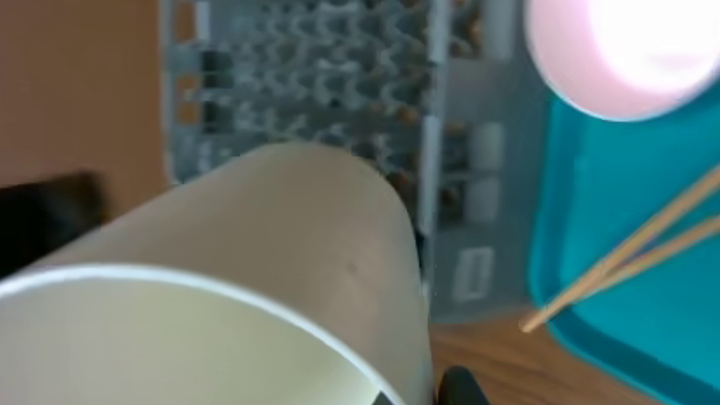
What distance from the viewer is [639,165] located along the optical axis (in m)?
0.307

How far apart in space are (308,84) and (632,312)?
372 millimetres

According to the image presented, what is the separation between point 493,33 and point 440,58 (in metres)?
0.042

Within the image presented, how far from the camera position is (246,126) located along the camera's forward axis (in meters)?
0.695

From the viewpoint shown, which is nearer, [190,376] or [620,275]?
[190,376]

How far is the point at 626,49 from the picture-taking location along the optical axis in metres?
0.292

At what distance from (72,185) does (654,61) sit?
282 mm

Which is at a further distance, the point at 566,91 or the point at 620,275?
the point at 620,275

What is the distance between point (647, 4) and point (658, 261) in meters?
0.142

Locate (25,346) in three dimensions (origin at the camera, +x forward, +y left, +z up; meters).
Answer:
(0.092, 0.050, -0.022)

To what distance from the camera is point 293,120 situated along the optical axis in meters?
0.601

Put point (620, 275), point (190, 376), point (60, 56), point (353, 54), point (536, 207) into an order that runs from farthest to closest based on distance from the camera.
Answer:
point (60, 56) → point (353, 54) → point (536, 207) → point (620, 275) → point (190, 376)

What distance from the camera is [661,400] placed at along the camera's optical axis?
0.294 metres

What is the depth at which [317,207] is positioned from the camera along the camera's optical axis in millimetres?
94

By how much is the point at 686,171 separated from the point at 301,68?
1.281 ft

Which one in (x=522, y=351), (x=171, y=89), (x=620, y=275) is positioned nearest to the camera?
(x=620, y=275)

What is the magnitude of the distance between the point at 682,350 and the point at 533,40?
7.56 inches

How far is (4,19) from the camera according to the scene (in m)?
0.777

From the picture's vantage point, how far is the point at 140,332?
11.2 cm

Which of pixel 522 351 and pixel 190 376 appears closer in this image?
pixel 190 376

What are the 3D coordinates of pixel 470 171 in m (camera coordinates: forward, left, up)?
(0.324, -0.065, 0.018)

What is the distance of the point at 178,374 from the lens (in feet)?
0.385

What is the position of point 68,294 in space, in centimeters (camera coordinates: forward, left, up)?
(9.6, 4.6, -1.5)
